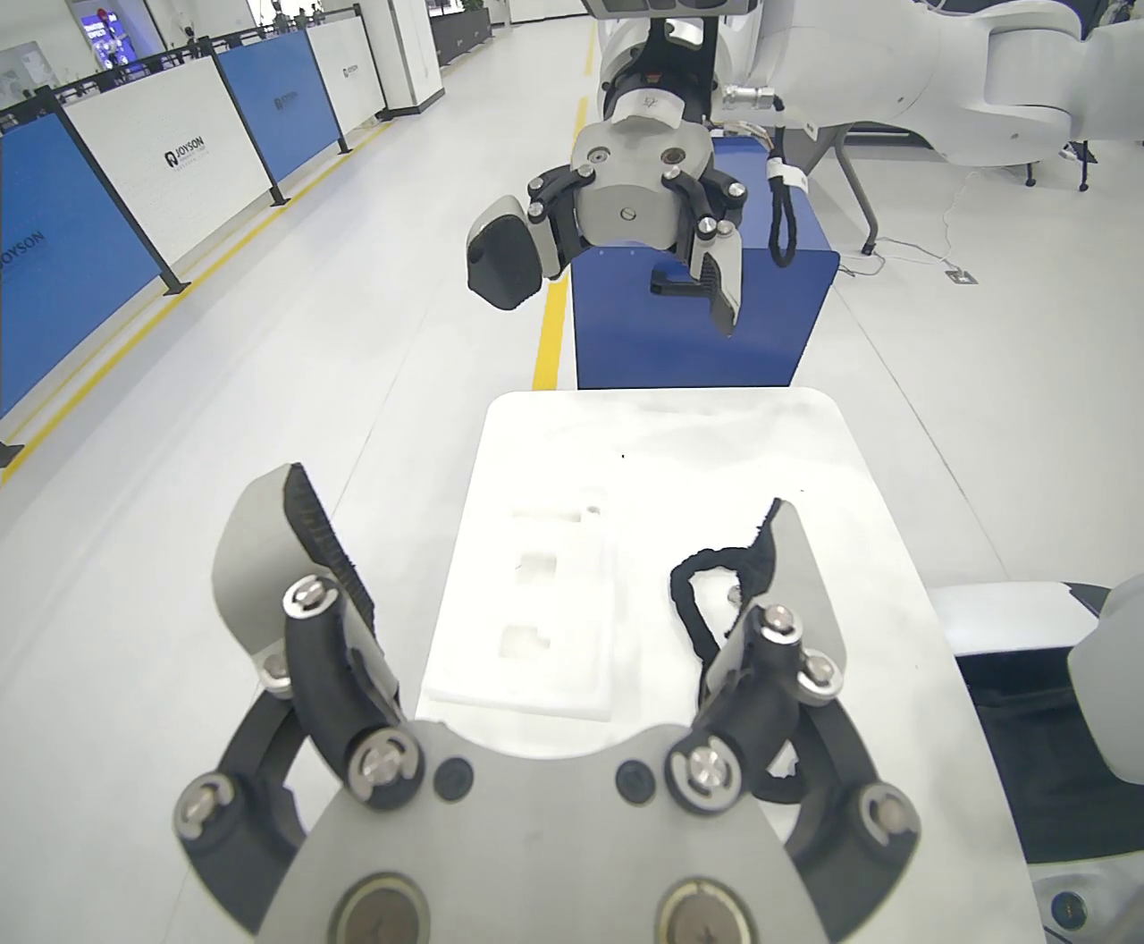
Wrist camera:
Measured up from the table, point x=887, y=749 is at 0.0 centimeters.
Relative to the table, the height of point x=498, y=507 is 3.2 centimeters.
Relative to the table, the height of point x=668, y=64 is 48.1 centimeters.
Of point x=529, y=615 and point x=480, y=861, point x=529, y=615 is lower.
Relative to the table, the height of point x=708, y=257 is 41.3 centimeters.
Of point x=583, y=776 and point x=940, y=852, point x=940, y=852 is lower.
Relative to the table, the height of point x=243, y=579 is 44.1 centimeters.
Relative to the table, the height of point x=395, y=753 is 44.1 centimeters.
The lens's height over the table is 50.8 centimeters.
